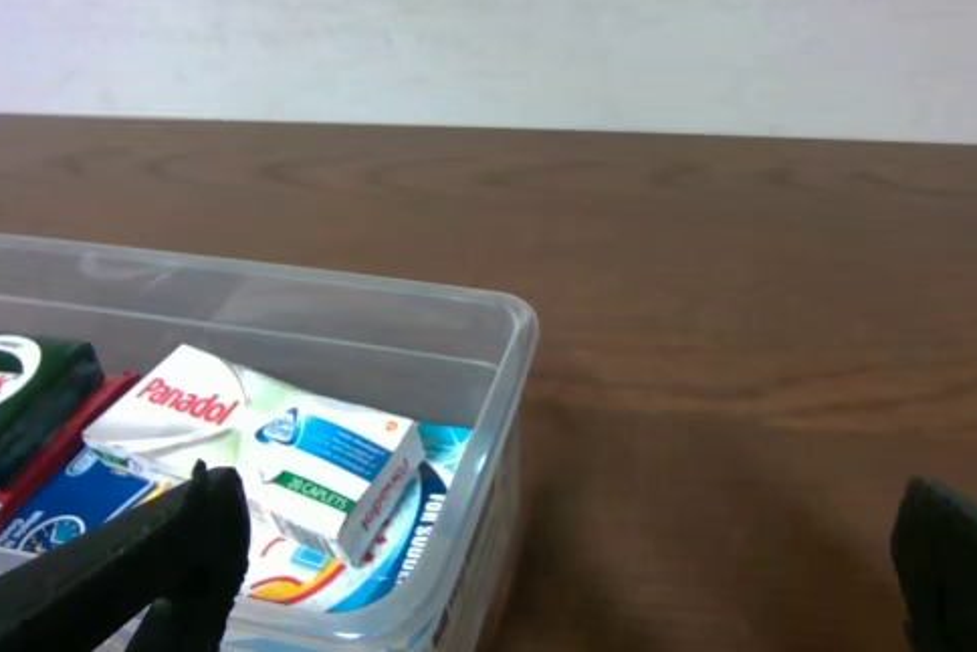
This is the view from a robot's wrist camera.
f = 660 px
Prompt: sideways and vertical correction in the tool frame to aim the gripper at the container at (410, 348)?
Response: left 2.6 in, then down 2.6 in

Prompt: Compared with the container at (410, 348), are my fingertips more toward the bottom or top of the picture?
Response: bottom

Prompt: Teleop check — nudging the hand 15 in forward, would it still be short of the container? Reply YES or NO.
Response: NO

